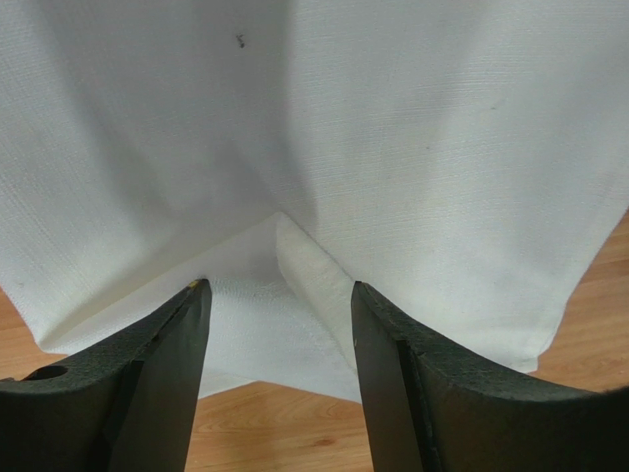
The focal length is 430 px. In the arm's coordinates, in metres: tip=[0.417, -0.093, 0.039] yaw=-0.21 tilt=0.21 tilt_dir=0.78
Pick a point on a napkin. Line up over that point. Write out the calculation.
Napkin: at (411, 143)
Going straight down, the gripper lands at: (273, 239)
Error right in the image ≈ 0.049 m
Error up in the image ≈ 0.038 m
Image right, in the arm's axes = (cos(yaw), sin(yaw)) = (cos(-0.21), sin(-0.21)) = (0.978, -0.208)
Image up, in the arm's axes = (-sin(yaw), cos(yaw)) = (0.208, 0.978)
Move = error right × image right + error up × image up = 0.049 × (0.978, -0.208) + 0.038 × (0.208, 0.978) = (0.056, 0.027) m
New position = tip + move = (0.417, -0.093) + (0.056, 0.027) = (0.473, -0.066) m
Distance to move = √(0.056² + 0.027²) = 0.062 m
Lined up already (within 0.02 m)? 0.062 ≥ 0.02, so no
